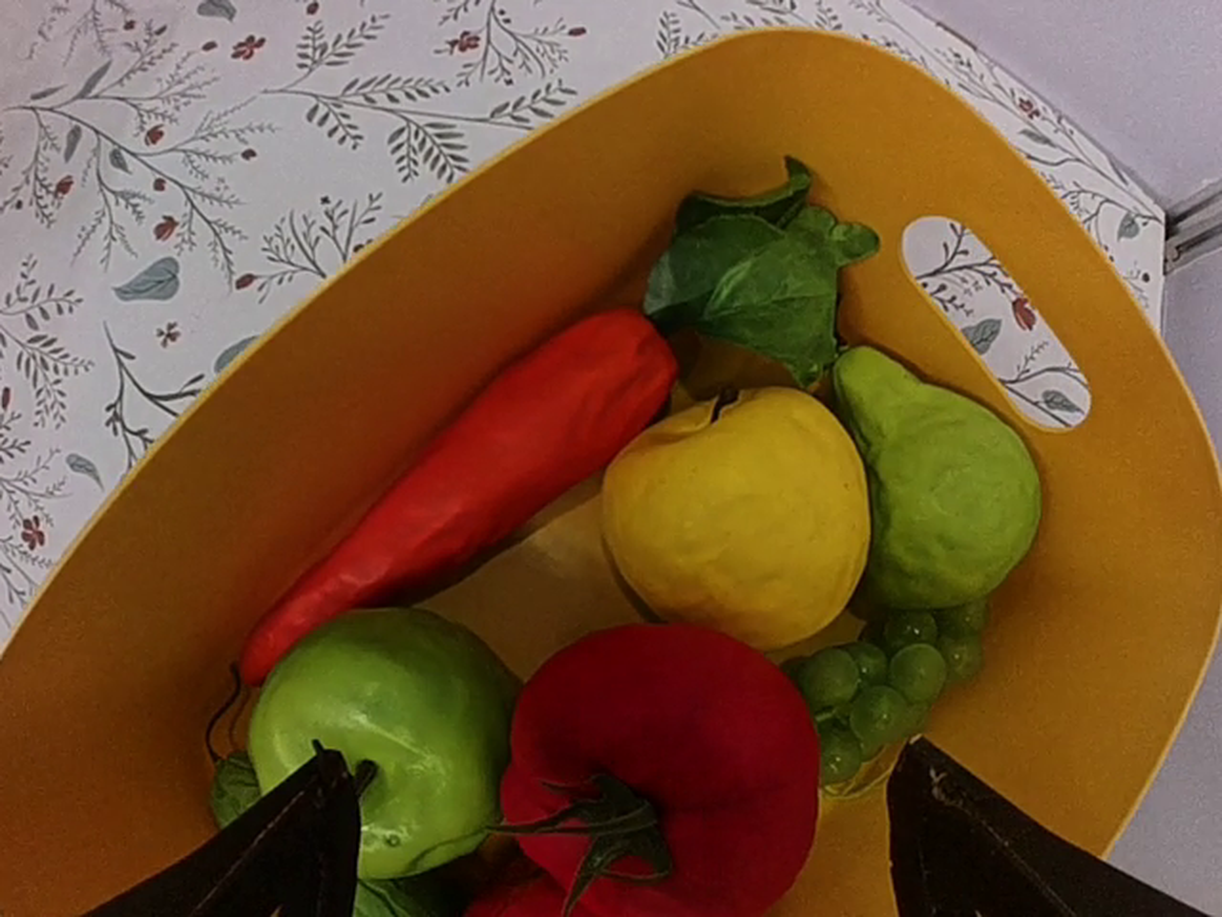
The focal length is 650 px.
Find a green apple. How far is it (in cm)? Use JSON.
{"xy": [396, 688], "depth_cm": 14.1}
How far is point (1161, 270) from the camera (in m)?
0.290
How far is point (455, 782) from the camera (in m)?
0.138
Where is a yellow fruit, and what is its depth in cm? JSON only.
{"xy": [736, 514], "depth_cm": 15.2}
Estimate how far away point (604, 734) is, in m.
0.122
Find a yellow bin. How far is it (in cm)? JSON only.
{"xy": [1100, 640], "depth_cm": 15.5}
